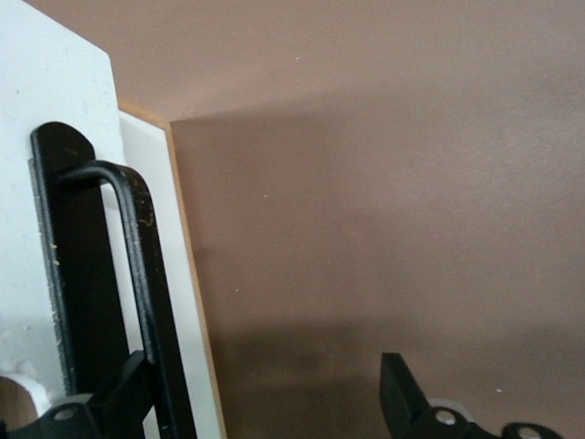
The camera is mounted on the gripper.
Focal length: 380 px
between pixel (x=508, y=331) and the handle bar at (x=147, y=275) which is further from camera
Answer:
Pixel (x=508, y=331).
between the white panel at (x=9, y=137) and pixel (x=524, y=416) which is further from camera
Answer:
Pixel (x=524, y=416).
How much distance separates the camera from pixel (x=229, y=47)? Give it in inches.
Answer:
12.3 inches.
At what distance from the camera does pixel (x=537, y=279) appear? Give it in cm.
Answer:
23.7 centimetres.
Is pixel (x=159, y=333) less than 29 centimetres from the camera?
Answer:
Yes.
